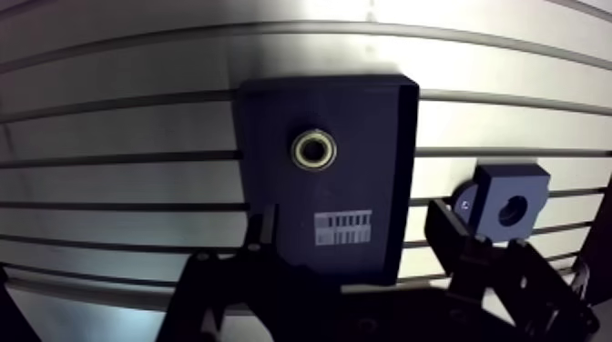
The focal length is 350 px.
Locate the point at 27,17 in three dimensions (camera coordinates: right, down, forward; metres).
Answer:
(-0.229, -0.136, 0.214)

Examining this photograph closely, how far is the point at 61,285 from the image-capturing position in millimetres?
356

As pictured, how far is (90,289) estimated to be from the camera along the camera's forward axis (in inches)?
14.05

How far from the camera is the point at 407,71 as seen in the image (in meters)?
0.248

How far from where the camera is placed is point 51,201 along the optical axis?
298 mm

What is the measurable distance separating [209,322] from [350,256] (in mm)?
240

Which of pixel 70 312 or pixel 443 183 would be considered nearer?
pixel 443 183

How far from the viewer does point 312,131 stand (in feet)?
0.834

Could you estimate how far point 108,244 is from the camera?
1.071 ft

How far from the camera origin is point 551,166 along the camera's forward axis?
11.35 inches

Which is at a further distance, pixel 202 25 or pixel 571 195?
pixel 571 195

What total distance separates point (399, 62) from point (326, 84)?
6.2 centimetres

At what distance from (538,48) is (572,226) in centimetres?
24.0

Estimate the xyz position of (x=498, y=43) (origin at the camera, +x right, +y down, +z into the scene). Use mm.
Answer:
(172, -110, 241)

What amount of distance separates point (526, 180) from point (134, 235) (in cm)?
37.6

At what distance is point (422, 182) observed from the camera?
29.4cm

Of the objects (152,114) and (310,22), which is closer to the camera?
(310,22)

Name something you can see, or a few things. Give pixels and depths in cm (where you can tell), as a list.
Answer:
- small metal ring bearing (314,150)
- shallow black tray (373,127): 26.4 cm
- white barcode label (343,227): 30.6 cm
- blue housing block (510,205): 29.9 cm
